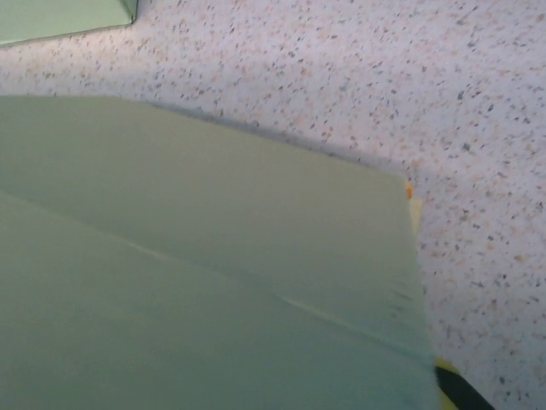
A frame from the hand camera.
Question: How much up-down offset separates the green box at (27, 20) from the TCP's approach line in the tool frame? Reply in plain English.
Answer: Seen from the wrist camera, the green box at (27, 20) sits off the gripper axis vertically, at 8.6 centimetres up.

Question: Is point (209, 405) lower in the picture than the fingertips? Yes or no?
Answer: Yes.

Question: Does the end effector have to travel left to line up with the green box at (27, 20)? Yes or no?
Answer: Yes.

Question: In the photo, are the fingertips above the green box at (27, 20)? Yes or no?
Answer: No.

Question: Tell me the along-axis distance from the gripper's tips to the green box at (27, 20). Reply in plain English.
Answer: The green box at (27, 20) lies ahead of the gripper tips, along the gripper axis, by 17.8 centimetres.

